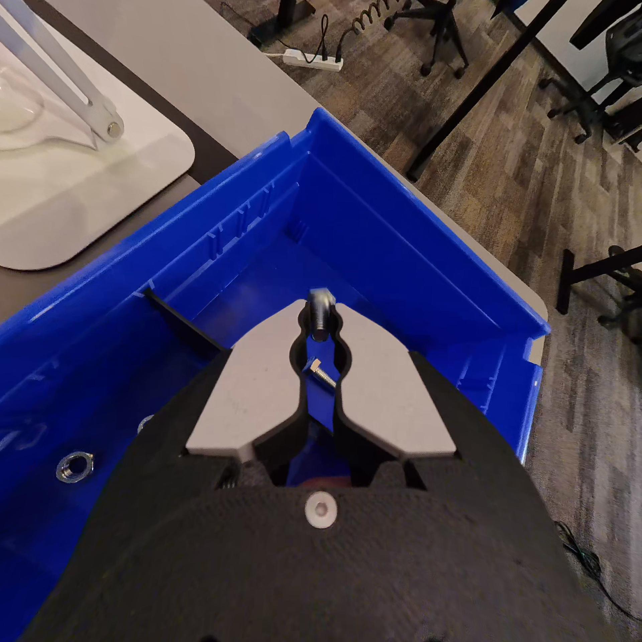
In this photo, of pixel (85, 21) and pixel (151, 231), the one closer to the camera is pixel (151, 231).
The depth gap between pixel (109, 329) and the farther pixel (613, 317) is 68 inches.
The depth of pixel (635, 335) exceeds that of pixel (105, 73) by 70 inches.
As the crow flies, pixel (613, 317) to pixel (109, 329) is 107 inches.
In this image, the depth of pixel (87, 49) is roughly 9 inches.
